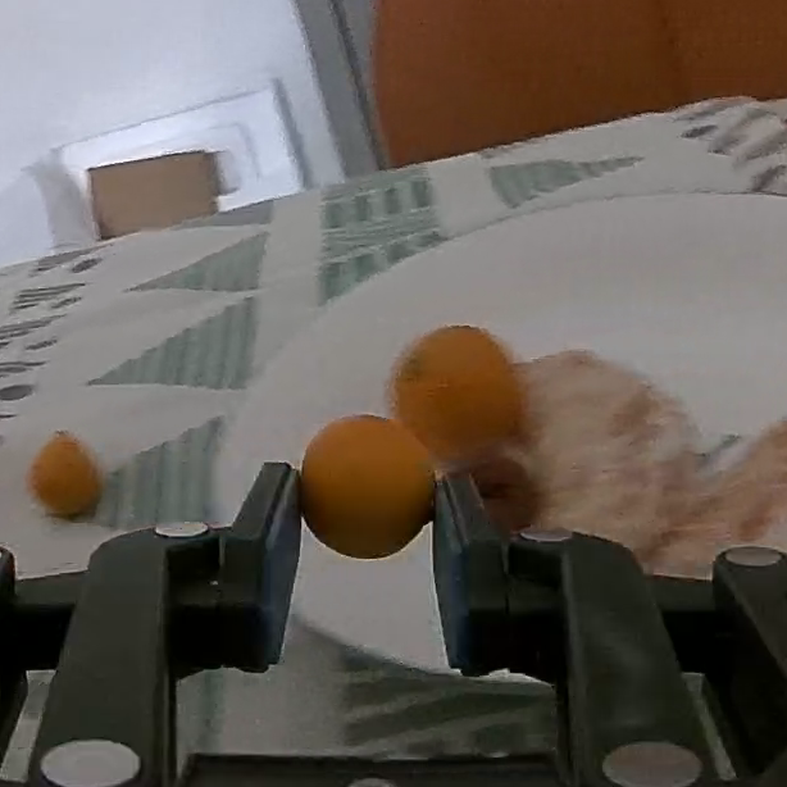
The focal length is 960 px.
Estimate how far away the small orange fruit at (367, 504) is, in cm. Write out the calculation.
Physical size ≈ 2.0 cm
Endpoints: (367, 415), (367, 558)
Size in pixels = 558 − 415 = 143 px
Depth = focal length × physical size / size in pixels = 960 × 2.0 / 143 = 13.4 cm
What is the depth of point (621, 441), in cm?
23.4
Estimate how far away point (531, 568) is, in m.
0.096
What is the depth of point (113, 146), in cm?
176.6
